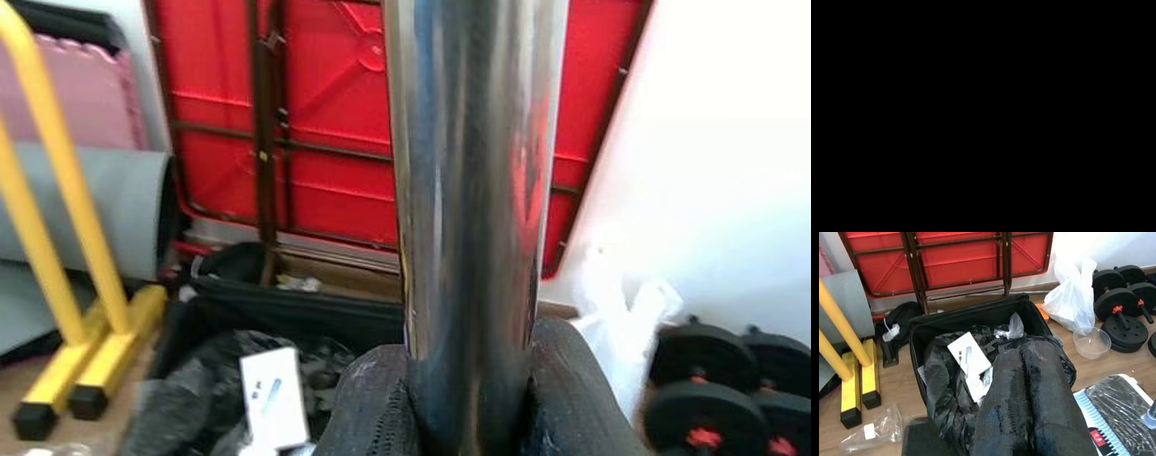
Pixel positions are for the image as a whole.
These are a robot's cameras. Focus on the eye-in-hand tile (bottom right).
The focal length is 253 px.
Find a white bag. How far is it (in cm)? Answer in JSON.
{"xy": [1072, 298], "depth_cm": 122.3}
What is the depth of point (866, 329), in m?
0.981
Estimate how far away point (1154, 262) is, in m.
1.587
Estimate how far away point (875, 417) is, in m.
0.944
